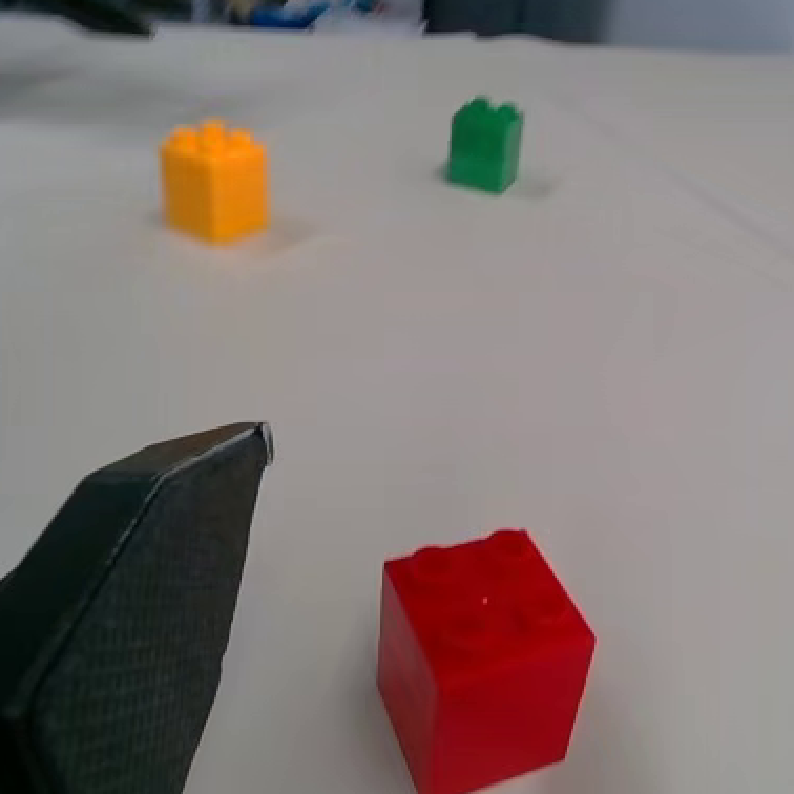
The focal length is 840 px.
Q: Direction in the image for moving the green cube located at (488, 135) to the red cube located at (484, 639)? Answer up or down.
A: Down.
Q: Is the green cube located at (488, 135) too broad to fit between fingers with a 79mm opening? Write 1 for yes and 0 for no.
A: 0
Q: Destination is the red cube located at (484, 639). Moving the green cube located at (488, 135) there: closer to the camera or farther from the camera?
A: Closer.
